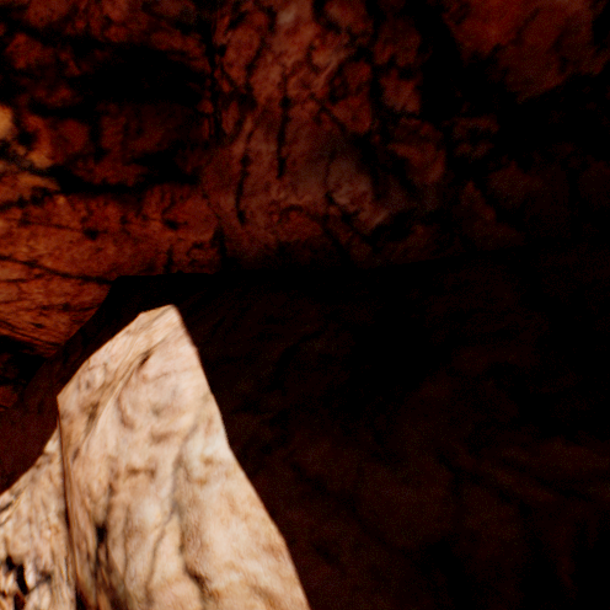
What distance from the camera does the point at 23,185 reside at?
5.14 meters

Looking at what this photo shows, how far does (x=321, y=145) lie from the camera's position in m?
4.57

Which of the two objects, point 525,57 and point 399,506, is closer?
point 399,506

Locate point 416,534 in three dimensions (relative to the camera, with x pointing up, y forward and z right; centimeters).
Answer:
(-170, 285, 83)

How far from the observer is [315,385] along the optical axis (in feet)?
12.9

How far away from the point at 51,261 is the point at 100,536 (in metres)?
3.78

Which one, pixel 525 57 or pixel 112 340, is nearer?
pixel 525 57

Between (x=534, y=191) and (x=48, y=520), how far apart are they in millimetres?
8277

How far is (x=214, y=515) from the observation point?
367 centimetres

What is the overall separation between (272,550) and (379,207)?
12.1 ft

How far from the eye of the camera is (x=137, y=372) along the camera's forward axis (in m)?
4.89

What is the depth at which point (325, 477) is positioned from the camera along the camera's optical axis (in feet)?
10.7

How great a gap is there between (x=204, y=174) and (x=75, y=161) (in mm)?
1614

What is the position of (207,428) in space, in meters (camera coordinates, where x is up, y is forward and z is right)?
(-1.26, 4.06, -0.98)

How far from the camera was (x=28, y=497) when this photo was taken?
6.85 meters

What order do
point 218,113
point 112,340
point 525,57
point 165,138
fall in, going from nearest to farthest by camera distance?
point 525,57
point 218,113
point 165,138
point 112,340

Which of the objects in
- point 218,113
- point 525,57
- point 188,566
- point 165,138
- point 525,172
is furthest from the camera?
point 165,138

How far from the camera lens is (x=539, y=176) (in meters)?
4.37

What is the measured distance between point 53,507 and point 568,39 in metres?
8.99

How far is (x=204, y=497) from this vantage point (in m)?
3.79

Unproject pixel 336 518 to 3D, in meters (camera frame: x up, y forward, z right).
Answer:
(-1.70, 3.10, 0.26)

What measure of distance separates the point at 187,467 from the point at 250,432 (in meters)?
0.81

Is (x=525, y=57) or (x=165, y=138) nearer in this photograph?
(x=525, y=57)
